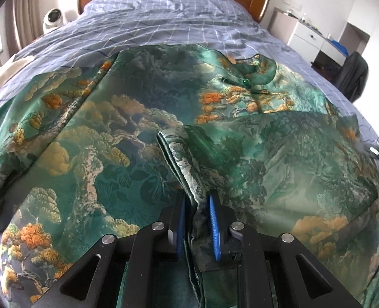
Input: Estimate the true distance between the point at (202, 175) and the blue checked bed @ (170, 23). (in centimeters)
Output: about 65 centimeters
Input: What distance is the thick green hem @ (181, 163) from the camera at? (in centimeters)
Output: about 11 centimeters
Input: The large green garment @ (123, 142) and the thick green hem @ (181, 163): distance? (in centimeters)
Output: about 5 centimeters
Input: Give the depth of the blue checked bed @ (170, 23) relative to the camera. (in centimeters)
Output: about 48 centimeters
